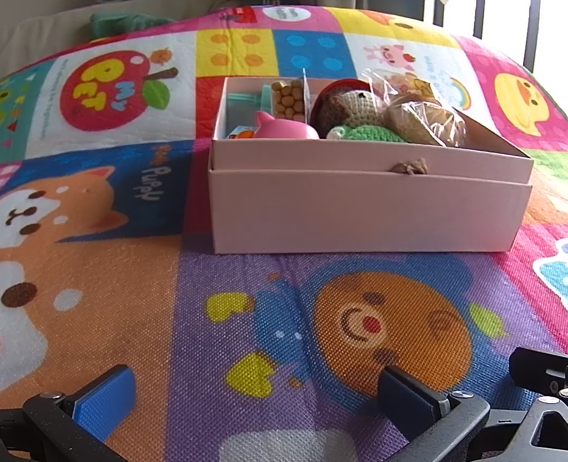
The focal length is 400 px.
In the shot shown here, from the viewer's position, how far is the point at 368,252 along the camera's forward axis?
0.785 ft

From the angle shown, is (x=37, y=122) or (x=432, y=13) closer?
(x=37, y=122)

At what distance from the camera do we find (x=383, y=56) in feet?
1.665

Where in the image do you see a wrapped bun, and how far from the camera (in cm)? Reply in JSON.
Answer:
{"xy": [426, 122], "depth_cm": 25.5}

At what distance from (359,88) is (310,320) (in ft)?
0.695

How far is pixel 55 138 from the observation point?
39.7cm

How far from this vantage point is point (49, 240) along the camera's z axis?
9.36 inches

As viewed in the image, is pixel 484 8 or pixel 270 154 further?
pixel 484 8

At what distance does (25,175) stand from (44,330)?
252 millimetres

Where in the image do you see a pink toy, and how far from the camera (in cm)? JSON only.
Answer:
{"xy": [285, 128], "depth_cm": 22.4}

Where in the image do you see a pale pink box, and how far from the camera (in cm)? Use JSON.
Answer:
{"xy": [366, 201], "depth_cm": 21.9}

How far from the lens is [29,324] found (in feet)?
0.556

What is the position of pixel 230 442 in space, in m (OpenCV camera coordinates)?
(-0.019, 0.076, 0.129)

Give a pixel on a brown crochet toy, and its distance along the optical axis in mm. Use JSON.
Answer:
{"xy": [347, 107], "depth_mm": 297}

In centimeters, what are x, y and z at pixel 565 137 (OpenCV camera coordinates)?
(45.0, -16.3, 51.2)

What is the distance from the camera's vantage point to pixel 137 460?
0.118 metres

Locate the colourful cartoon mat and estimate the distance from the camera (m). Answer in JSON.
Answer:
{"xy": [92, 255], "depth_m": 0.225}

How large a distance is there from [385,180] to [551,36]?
2.864 m

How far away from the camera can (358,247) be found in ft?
0.769

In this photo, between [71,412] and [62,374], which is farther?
[62,374]

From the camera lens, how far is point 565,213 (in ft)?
1.036

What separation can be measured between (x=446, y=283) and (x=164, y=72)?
1.299ft
